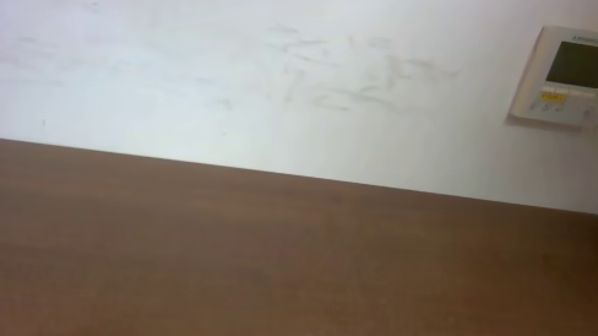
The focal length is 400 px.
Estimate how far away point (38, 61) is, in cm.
54.9
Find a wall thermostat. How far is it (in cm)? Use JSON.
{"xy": [583, 75], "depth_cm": 57.4}
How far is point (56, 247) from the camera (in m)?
0.393
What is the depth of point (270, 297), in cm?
37.4
